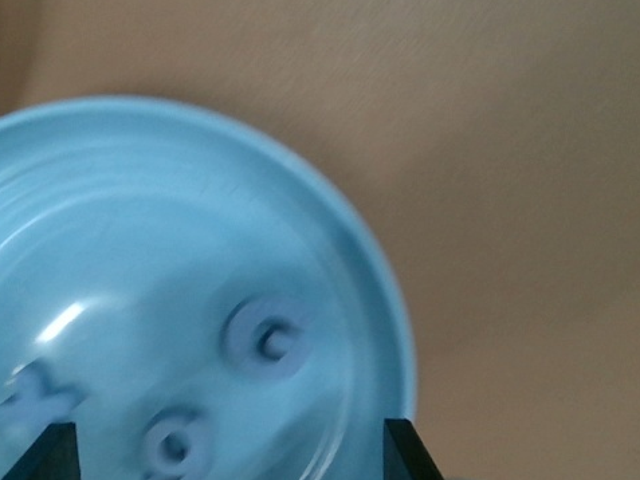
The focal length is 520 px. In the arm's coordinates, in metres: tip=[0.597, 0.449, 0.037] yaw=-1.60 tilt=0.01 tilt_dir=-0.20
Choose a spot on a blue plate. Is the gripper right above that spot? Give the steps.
Blue plate: at (129, 268)
Going straight down, the gripper lands at: (235, 386)
Gap right in the image ~ -0.038 m
Gap up in the image ~ 0.046 m
Image right, in the arm's axes = (cos(yaw), sin(yaw)) = (cos(-1.60), sin(-1.60)) = (-0.029, -1.000)
Image up, in the arm's axes = (-sin(yaw), cos(yaw)) = (1.000, -0.029)
Move = gap right * image right + gap up * image up = -0.038 * (-0.029, -1.000) + 0.046 * (1.000, -0.029) = (0.047, 0.037) m
Goal = tip + move = (0.597, 0.449) + (0.047, 0.037) = (0.644, 0.486) m
Length of the move = sqrt(0.047**2 + 0.037**2) = 0.060 m
Lined up (within 0.02 m)? 0.060 >= 0.02, so no
